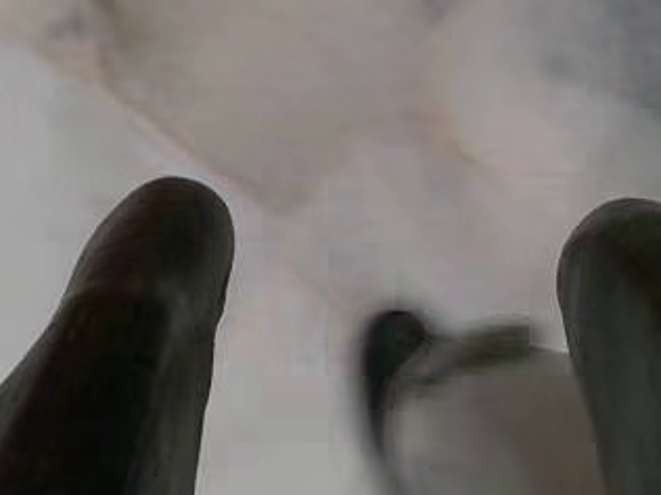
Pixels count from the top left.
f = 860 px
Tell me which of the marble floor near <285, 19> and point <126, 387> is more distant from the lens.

The marble floor near <285, 19>

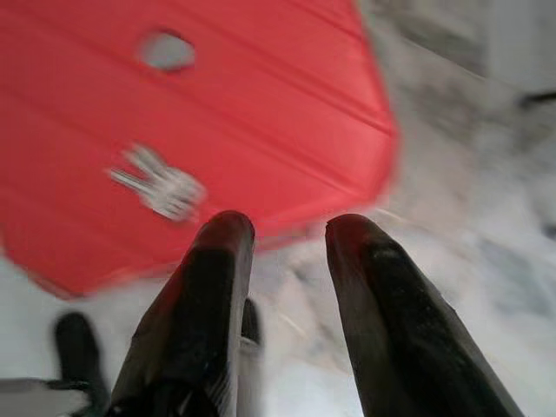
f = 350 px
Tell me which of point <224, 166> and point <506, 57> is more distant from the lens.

Point <506, 57>

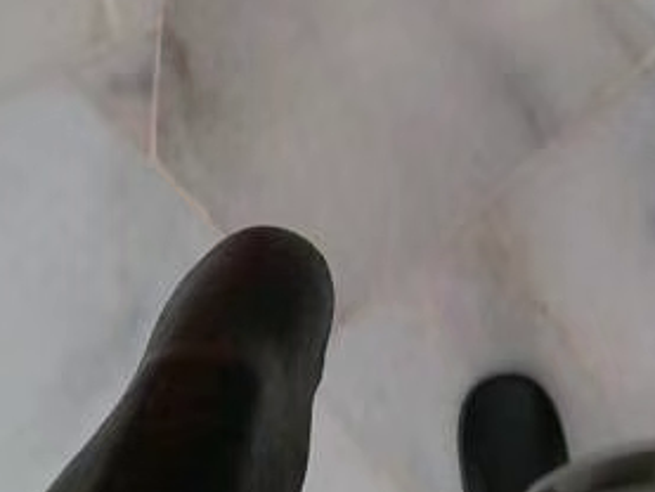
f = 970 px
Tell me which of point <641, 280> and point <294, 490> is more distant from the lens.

Point <641, 280>

